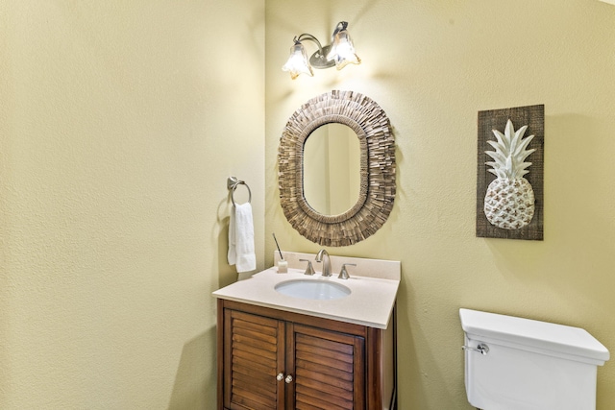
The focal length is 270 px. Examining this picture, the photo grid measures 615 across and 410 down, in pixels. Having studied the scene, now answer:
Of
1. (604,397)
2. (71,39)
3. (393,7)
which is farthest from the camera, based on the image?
(393,7)

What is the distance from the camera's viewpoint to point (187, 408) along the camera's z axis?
128cm

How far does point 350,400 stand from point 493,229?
101 cm

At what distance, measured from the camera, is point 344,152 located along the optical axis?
1633 millimetres

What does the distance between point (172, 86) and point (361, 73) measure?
3.37 feet

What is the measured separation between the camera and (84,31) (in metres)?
0.91

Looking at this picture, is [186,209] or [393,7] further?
[393,7]

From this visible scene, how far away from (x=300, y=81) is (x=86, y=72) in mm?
1143

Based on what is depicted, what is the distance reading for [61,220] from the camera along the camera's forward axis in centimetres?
86

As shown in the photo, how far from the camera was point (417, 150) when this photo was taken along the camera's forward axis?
4.81 feet

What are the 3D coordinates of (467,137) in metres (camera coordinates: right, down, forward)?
(0.81, -0.34, 1.36)

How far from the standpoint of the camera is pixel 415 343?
57.4 inches

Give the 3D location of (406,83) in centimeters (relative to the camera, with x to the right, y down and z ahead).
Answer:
(55, -67, 149)

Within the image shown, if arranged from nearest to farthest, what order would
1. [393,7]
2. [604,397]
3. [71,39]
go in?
[71,39]
[604,397]
[393,7]

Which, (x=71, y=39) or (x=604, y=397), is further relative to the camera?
(x=604, y=397)

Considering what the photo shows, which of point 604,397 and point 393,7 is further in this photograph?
point 393,7

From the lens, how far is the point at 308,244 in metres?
1.73

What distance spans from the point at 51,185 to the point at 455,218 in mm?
1654

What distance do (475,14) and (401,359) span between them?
1.83 m

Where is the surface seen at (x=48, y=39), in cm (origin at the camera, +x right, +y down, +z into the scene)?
(-80, -51, 83)

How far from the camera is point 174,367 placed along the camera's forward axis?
4.02 ft

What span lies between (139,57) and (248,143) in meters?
0.72

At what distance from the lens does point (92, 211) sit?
94 cm
